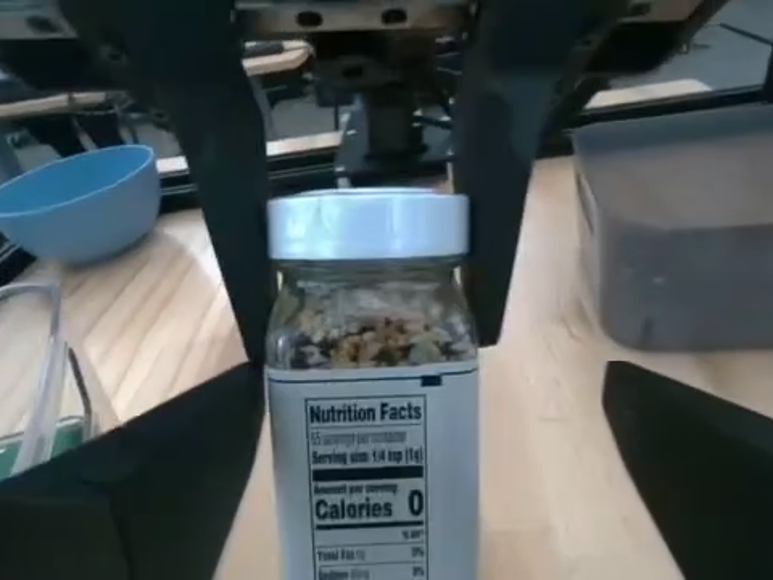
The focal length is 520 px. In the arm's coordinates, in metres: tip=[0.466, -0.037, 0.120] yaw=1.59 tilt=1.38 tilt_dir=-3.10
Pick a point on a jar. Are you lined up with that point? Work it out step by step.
Jar: at (369, 403)
Spot straight below the gripper: (437, 385)
Gap right in the picture ≈ -0.012 m
Gap up in the picture ≈ -0.014 m
Picture right, in the arm's axes = (cos(yaw), sin(yaw)) = (cos(1.59), sin(1.59)) = (-0.019, 1.000)
Picture up, in the arm's axes = (-sin(yaw), cos(yaw)) = (-1.000, -0.019)
Move = gap right × picture right + gap up × picture up = -0.012 × (-0.019, 1.000) + (-0.014) × (-1.000, -0.019) = (0.014, -0.012) m
Target = tip + move = (0.466, -0.037) + (0.014, -0.012) = (0.480, -0.049) m
Distance to move = √(0.014² + (-0.012)²) = 0.018 m
Lined up (within 0.02 m)? 0.018 < 0.02, so yes
